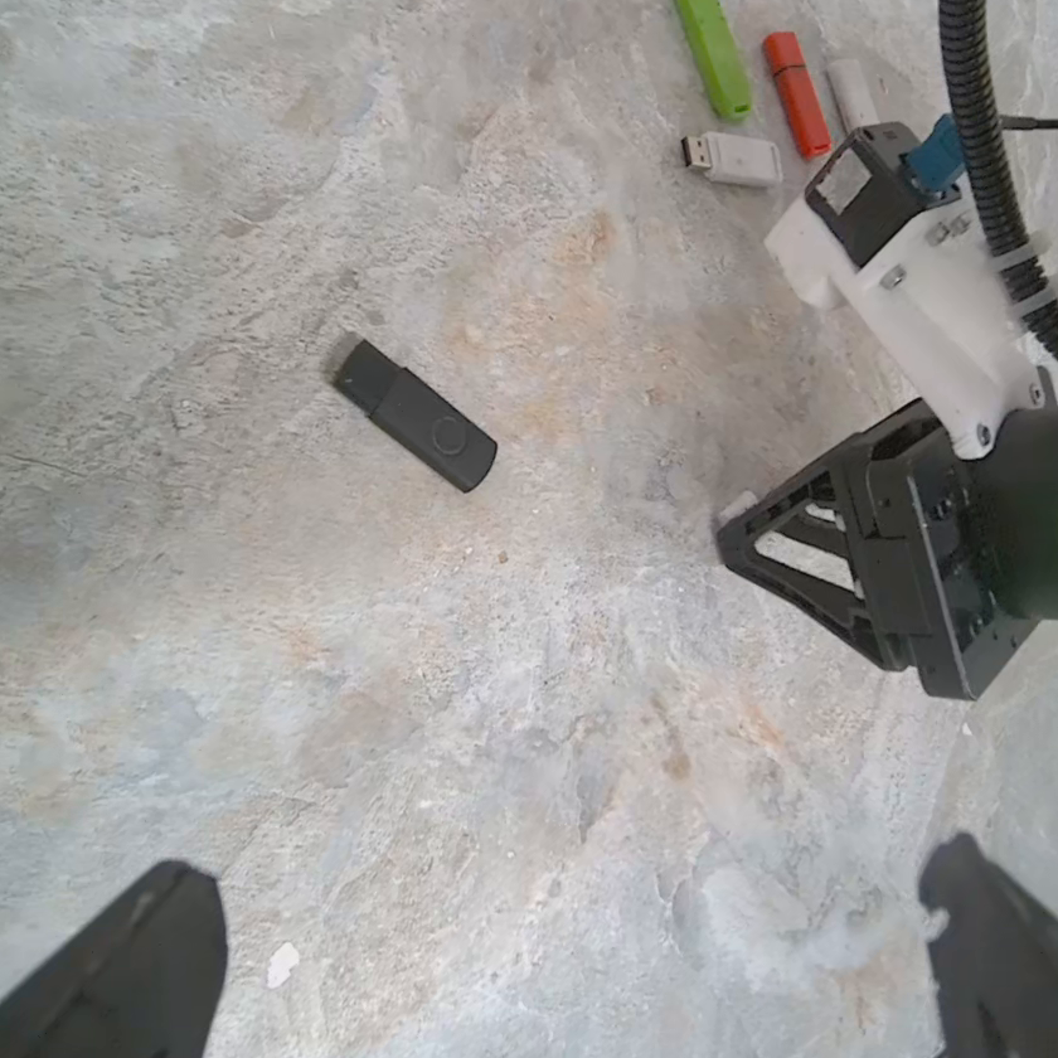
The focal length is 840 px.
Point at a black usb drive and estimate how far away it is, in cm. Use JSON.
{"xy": [415, 415], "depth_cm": 25.2}
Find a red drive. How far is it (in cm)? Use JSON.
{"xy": [795, 93], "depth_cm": 38.2}
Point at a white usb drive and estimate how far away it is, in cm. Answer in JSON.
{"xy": [732, 156], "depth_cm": 35.0}
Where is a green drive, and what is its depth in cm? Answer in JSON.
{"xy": [711, 49], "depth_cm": 35.4}
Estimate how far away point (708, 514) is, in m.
0.31
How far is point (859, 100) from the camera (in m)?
0.41
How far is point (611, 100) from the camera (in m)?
0.33
